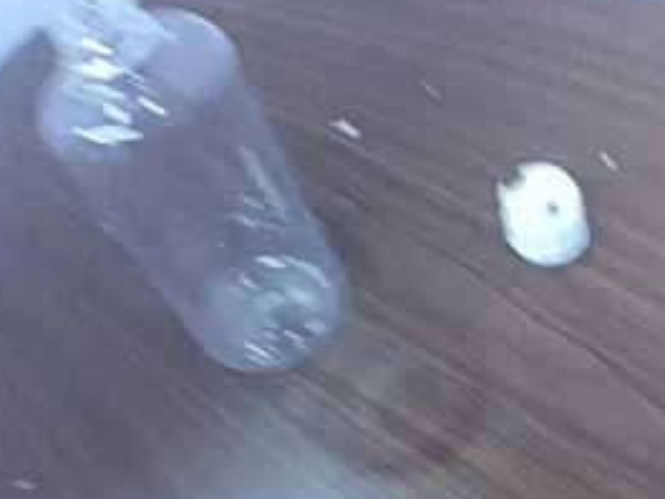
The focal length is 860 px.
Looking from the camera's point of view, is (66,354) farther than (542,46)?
No

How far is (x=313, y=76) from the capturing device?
1.535ft

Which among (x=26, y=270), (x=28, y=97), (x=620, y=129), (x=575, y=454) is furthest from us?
(x=28, y=97)

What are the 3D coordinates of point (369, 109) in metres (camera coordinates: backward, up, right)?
(-0.435, 0.071, 0.018)

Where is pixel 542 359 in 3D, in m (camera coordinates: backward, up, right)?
(-0.310, -0.041, 0.078)

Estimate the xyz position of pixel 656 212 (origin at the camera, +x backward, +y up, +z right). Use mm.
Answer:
(-336, 17, 133)

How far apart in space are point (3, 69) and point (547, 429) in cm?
50.2

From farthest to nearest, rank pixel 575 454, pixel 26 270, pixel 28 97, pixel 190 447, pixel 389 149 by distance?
pixel 28 97, pixel 26 270, pixel 389 149, pixel 190 447, pixel 575 454

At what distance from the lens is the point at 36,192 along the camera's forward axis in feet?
1.610

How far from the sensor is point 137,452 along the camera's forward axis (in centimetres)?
34.6

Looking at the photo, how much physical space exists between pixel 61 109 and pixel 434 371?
167 mm

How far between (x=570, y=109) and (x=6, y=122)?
0.375 m

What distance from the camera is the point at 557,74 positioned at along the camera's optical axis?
40.9cm

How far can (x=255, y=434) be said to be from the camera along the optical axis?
0.331 meters

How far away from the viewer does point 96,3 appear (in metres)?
0.253

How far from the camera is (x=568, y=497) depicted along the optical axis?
0.893ft

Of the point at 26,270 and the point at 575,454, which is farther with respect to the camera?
the point at 26,270

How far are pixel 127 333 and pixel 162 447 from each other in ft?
0.223

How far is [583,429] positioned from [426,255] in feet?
0.350

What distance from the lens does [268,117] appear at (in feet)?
1.506

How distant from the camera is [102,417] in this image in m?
0.365

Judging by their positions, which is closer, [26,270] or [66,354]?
[66,354]

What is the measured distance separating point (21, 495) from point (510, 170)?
261 millimetres
